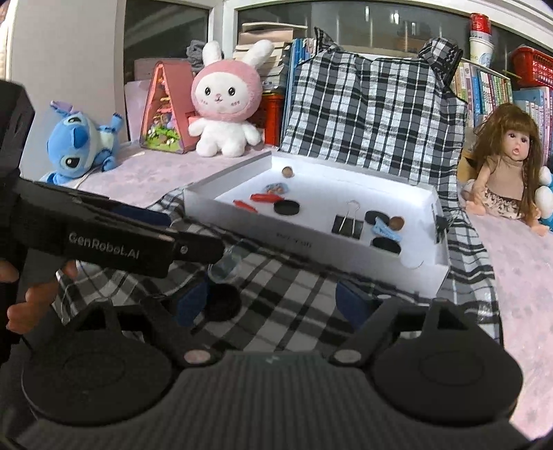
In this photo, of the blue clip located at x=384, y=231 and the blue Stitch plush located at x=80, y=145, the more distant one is the blue Stitch plush.
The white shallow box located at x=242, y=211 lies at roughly 265 millimeters from the camera.
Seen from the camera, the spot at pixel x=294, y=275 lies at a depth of 224 millimeters.
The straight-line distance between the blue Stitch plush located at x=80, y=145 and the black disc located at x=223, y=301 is 499 millimeters.
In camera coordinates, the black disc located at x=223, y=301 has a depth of 187 millimeters.
